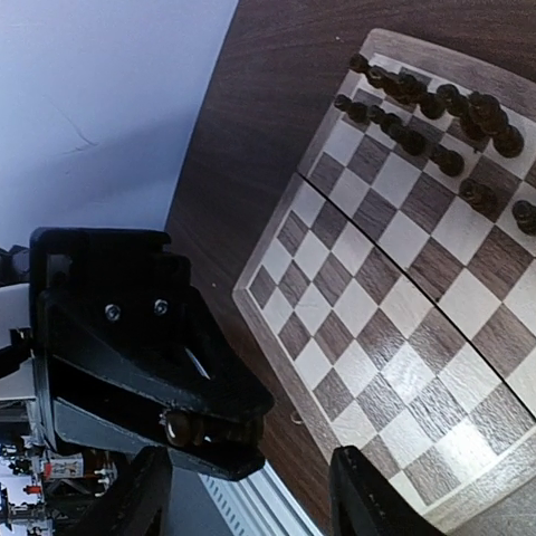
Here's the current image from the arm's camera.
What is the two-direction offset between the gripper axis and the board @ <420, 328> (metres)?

To center the board @ <420, 328> on the tool axis, the gripper moves 0.105 m to the right and 0.033 m down.

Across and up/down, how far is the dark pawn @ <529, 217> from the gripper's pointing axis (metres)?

You'd move 0.131 m to the right and 0.051 m up.

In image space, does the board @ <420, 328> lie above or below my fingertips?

The board @ <420, 328> appears above the fingertips in the photo.

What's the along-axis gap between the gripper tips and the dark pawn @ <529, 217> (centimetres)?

Roughly 7.6 cm ahead of the tips.

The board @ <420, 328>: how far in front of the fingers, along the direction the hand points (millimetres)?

115 mm ahead.

